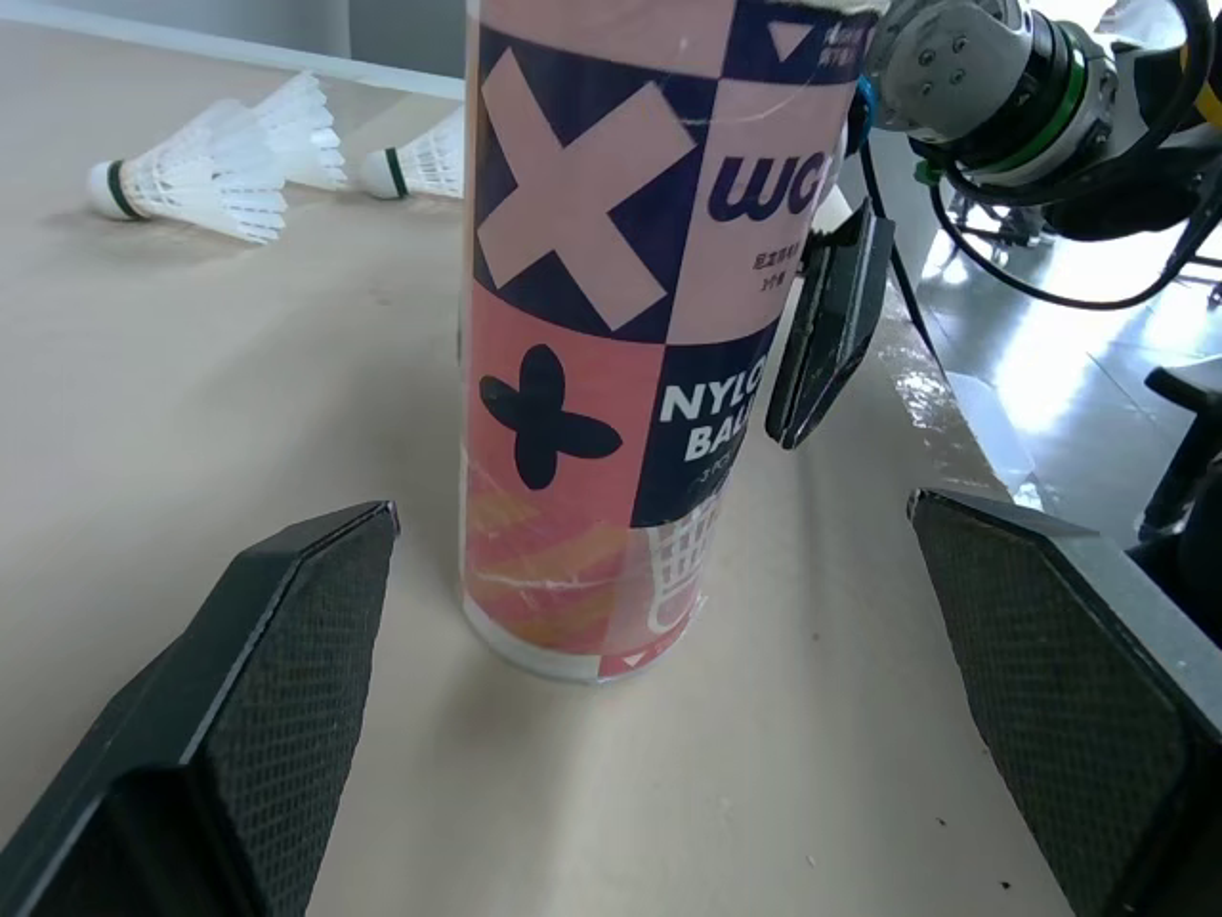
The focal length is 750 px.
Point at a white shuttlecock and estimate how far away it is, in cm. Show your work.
Position in the image: (214, 176)
Edge pixels: (182, 220), (201, 113)
Span in pixels = sqrt((201 - 182)^2 + (220 - 113)^2) = 109 px
Physical span ≈ 4.8 cm
Distance = focal length * physical span / span in pixels = 750 * 4.8 / 109 = 33.0 cm
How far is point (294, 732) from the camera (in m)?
0.068
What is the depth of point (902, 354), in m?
0.347
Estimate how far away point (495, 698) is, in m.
0.171
